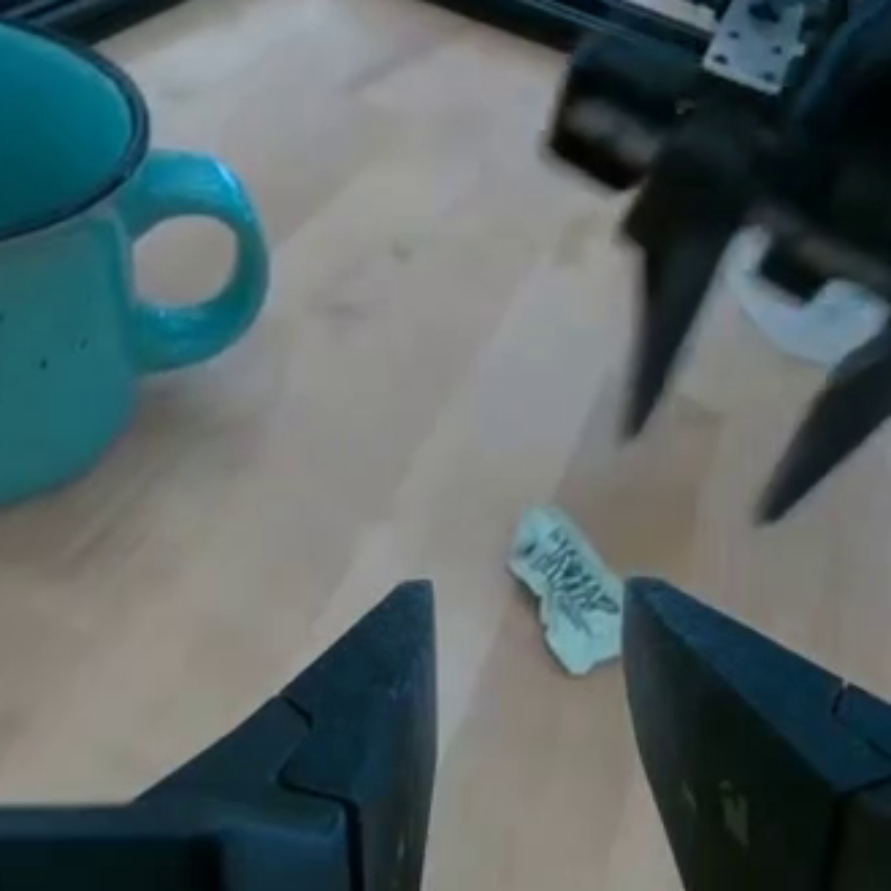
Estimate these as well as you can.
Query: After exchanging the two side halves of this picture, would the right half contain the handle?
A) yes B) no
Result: A
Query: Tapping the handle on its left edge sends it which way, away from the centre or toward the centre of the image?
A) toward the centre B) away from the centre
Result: A
